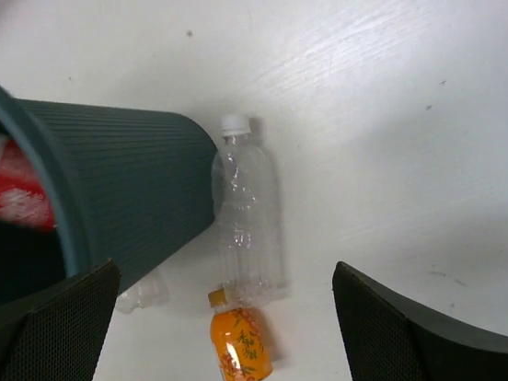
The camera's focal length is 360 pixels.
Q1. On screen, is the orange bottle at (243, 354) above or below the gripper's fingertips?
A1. The orange bottle at (243, 354) appears below the gripper's fingertips in the picture.

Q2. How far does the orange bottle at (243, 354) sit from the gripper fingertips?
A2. Measured from the fingertips, the orange bottle at (243, 354) is 300 mm away.

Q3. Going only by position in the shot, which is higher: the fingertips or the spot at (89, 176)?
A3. The spot at (89, 176) is higher in the shot.

